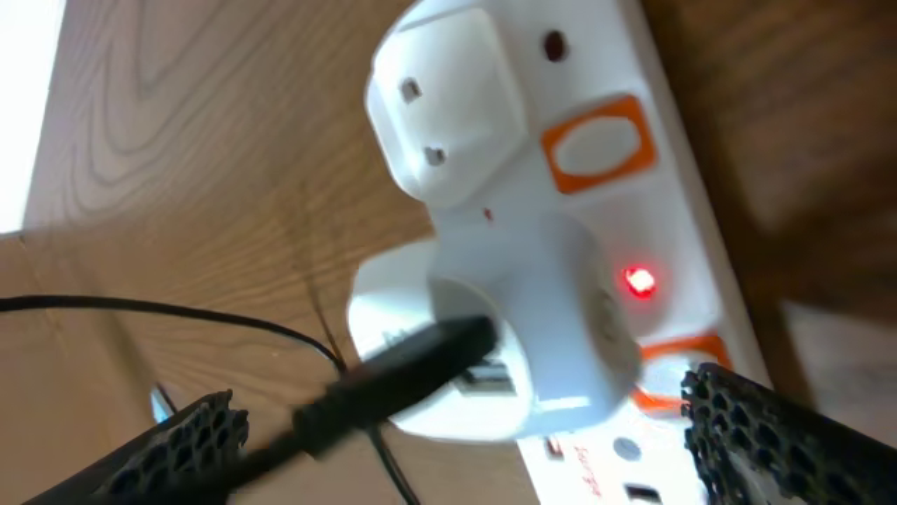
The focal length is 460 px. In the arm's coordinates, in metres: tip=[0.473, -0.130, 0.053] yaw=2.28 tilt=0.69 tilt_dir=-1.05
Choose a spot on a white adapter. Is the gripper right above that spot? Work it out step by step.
White adapter: pixel (519, 337)
Spot straight below the gripper: (456, 406)
Error right in the picture ≈ 0.015 m
Error up in the picture ≈ 0.022 m
Picture right, in the arm's axes = (cos(yaw), sin(yaw)) = (cos(2.28), sin(2.28)) = (-0.651, 0.759)
Picture up, in the arm's axes = (-sin(yaw), cos(yaw)) = (-0.759, -0.651)
Move = error right × picture right + error up × picture up = 0.015 × (-0.651, 0.759) + 0.022 × (-0.759, -0.651) = (-0.026, -0.003) m
New position = tip + move = (0.473, -0.130) + (-0.026, -0.003) = (0.447, -0.133) m
Distance to move = √((-0.026)² + (-0.003)²) = 0.026 m
Lined up (within 0.02 m)? 0.026 ≥ 0.02, so no
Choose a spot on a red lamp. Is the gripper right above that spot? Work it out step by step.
Red lamp: pixel (638, 281)
Spot straight below the gripper: (456, 406)
Error right in the picture ≈ 0.025 m
Error up in the picture ≈ 0.025 m
Picture right, in the arm's axes = (cos(yaw), sin(yaw)) = (cos(2.28), sin(2.28)) = (-0.651, 0.759)
Picture up, in the arm's axes = (-sin(yaw), cos(yaw)) = (-0.759, -0.651)
Move = error right × picture right + error up × picture up = 0.025 × (-0.651, 0.759) + 0.025 × (-0.759, -0.651) = (-0.035, 0.003) m
New position = tip + move = (0.473, -0.130) + (-0.035, 0.003) = (0.438, -0.127) m
Distance to move = √((-0.035)² + 0.003²) = 0.035 m
Lined up (within 0.02 m)? 0.035 ≥ 0.02, so no
